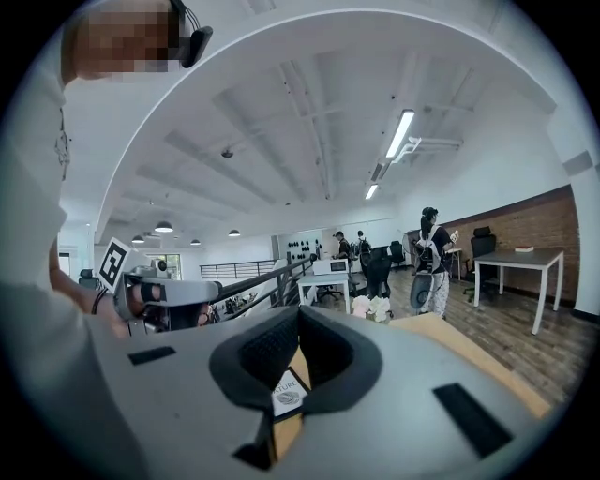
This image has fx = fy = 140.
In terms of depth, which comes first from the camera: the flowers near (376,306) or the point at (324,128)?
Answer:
the flowers near (376,306)
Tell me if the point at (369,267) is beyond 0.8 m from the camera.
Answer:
yes
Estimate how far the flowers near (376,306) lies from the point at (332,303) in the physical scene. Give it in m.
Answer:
approx. 2.78 m
